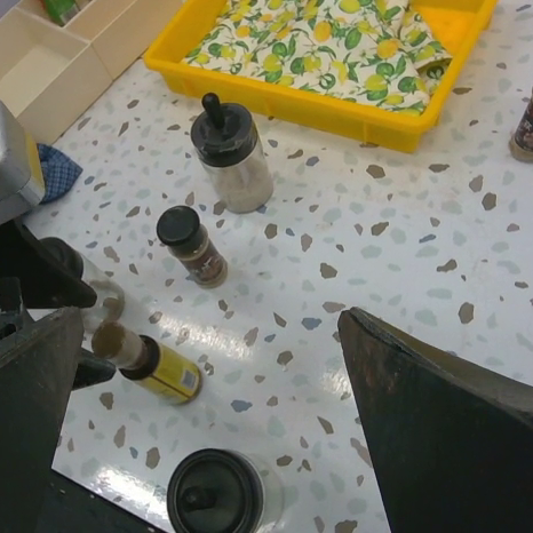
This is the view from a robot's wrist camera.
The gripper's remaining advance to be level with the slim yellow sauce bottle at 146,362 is 0.081 metres.
